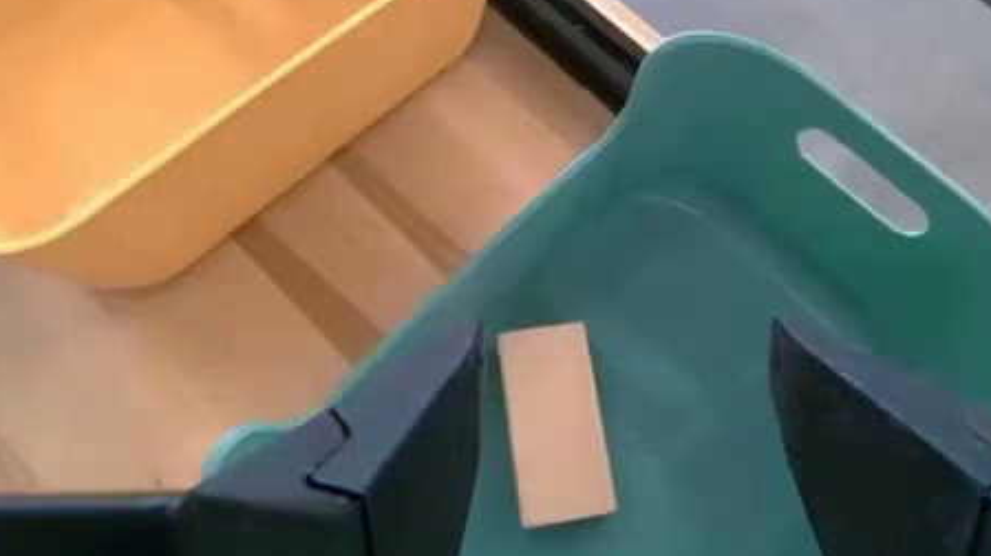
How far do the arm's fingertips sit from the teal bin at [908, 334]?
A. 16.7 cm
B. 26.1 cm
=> A
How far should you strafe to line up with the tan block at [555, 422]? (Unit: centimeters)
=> 1.5 cm to the left
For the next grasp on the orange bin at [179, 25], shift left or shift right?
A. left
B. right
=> A
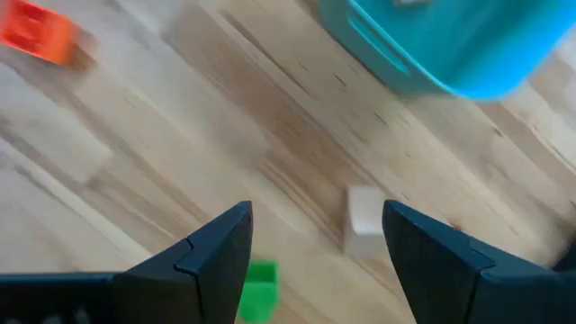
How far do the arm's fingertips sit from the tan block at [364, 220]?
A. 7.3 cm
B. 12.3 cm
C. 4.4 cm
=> B
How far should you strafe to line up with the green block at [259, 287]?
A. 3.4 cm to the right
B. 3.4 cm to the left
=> B
